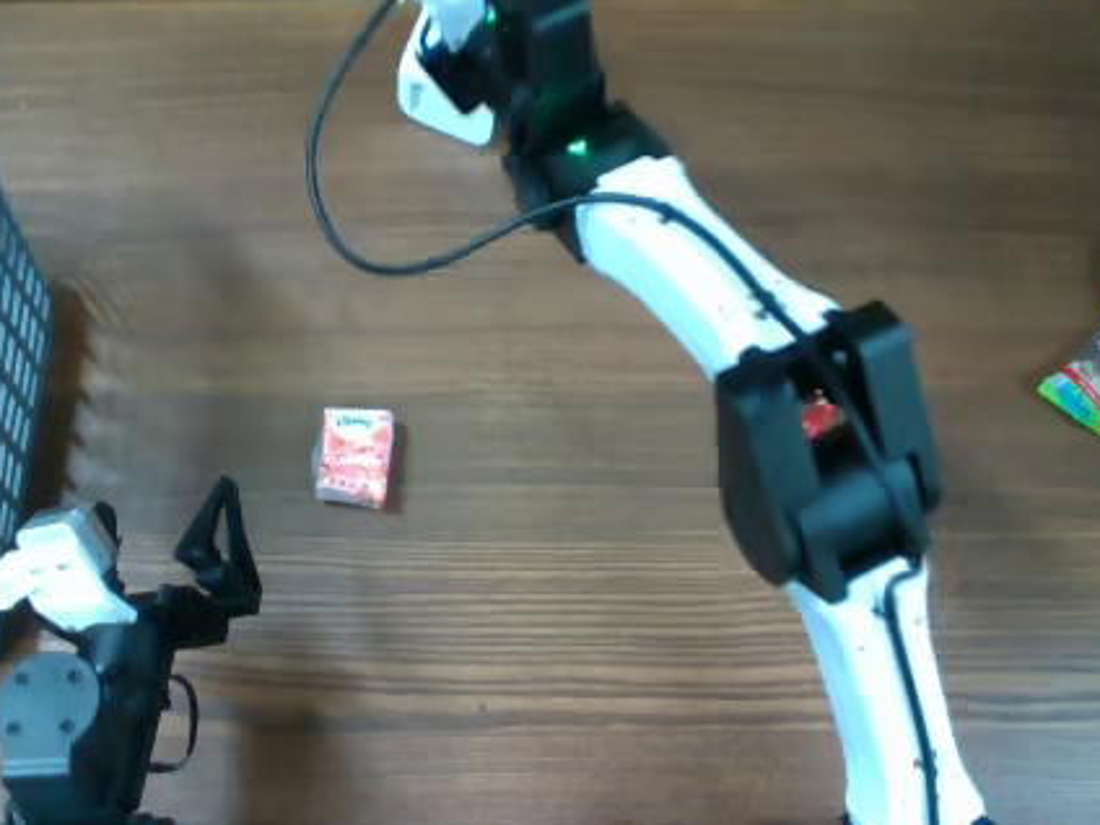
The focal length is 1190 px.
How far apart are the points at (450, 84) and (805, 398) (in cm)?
37.4
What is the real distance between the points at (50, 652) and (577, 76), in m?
0.442
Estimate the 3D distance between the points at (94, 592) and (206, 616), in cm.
6.8
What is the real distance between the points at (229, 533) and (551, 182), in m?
0.297
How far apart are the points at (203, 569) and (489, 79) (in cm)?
36.4
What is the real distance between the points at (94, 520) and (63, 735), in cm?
22.0
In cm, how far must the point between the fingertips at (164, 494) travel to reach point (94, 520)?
5.1
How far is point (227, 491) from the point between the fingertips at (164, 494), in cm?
5.3
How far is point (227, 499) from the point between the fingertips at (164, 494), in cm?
5.5
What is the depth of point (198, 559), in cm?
70.2
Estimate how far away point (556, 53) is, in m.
0.684
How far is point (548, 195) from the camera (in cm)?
70.7
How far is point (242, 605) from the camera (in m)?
0.738
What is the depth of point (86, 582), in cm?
72.6
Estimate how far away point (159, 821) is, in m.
0.669
